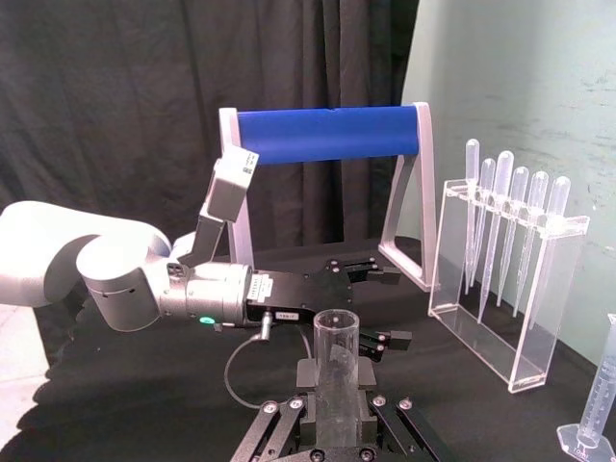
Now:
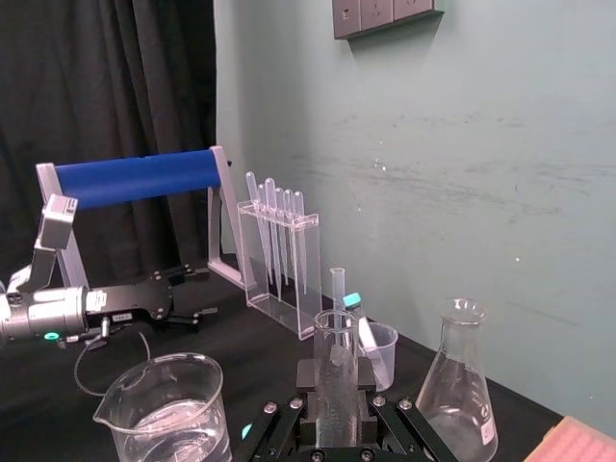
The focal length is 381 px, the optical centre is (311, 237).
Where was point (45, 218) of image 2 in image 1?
[216, 178]
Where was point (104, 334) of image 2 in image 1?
[264, 335]
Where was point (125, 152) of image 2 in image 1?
[306, 105]
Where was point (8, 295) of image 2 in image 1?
[168, 264]
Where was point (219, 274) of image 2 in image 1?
[395, 265]
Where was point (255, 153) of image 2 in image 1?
[445, 119]
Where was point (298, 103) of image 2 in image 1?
[524, 55]
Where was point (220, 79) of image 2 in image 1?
[416, 28]
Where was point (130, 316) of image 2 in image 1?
[296, 316]
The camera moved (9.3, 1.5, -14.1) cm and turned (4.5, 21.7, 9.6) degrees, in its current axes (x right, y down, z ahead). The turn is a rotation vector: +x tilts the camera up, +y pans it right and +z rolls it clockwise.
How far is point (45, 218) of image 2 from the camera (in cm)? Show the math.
Match in image 1: (216, 178)
Lens distortion: small
Corrected for the turn = (216, 178) rotated by (-4.5, -21.7, -9.6) degrees = (31, 233)
Disparity in y = 233 - 218 = 15 px
Pixels from centre = 233 - 237 = -4 px
Depth = (focal length * move down - pixels from centre * move ahead) / disparity = (381 * 1.5 - (-4) * (-14.1)) / 15 = (571.5 - 56.4) / 15 = 515.1 / 15 = 34.3 cm
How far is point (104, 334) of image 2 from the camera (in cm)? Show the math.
Match in image 1: (264, 335)
Lens distortion: small
Corrected for the turn = (264, 335) rotated by (-4.5, -21.7, -9.6) degrees = (123, 403)
Disparity in y = 403 - 334 = 69 px
Pixels from centre = 403 - 237 = 166 px
Depth = (focal length * move down - pixels from centre * move ahead) / disparity = (381 * 1.5 - 166 * (-14.1)) / 69 = (571.5 - (-2340.6)) / 69 = 2912.1 / 69 = 42.2 cm
